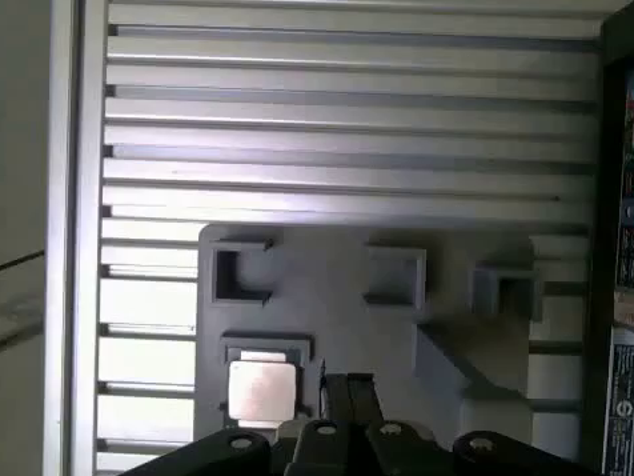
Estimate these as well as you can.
[request] Does pixel (x=309, y=23) sit beyond the 10 inches mark from the camera?
A) Yes B) No
[reply] A
[request] distance from camera to pixel (x=357, y=282)?
A) 3 inches B) 6 inches C) 13 inches
[reply] C
[request] please estimate depth for pixel (x=605, y=395)
A) 6 inches B) 27 inches C) 13 inches
[reply] C
[request] What's the z-distance of pixel (x=11, y=60) from the camera?
A) 47 inches B) 26 inches
[reply] A
[request] Distance of pixel (x=317, y=167) from the lens?
A) 28 inches B) 14 inches
[reply] B
[request] Give me the depth of pixel (x=385, y=118).
A) 29 inches B) 14 inches C) 6 inches
[reply] B
[request] How far into the scene is pixel (x=604, y=470), counting from the camera?
A) 13 inches B) 9 inches
[reply] A
